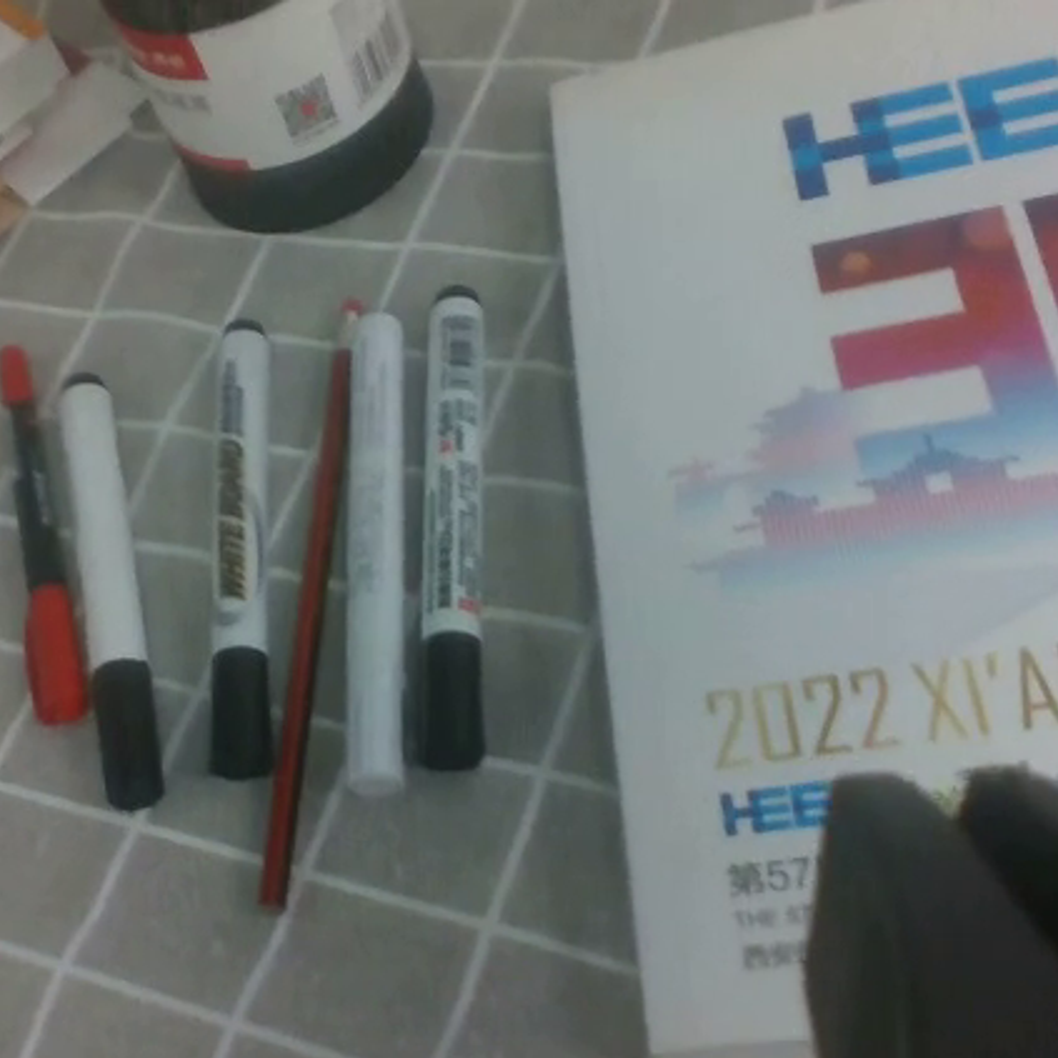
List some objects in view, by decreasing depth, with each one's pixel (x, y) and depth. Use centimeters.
- white marker: [121, 686], 37.9 cm
- white marker: [376, 644], 37.0 cm
- white marker: [241, 726], 36.9 cm
- white marker: [451, 701], 35.8 cm

